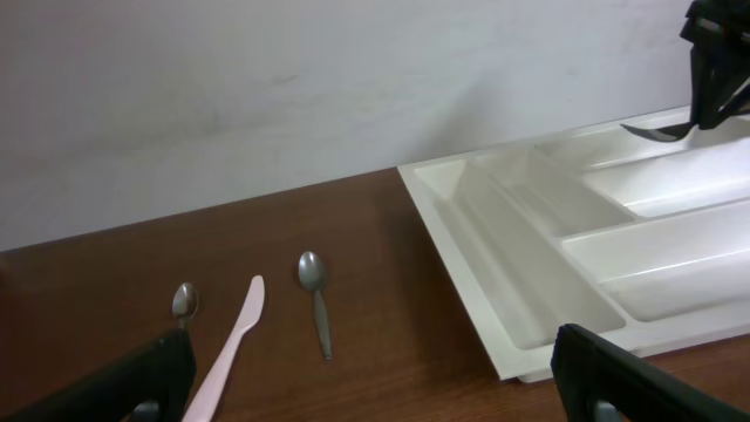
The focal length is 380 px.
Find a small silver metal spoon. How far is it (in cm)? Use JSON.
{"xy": [185, 297], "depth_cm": 40.1}
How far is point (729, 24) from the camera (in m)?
0.310
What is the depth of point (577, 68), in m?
0.611
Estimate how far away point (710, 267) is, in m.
0.327
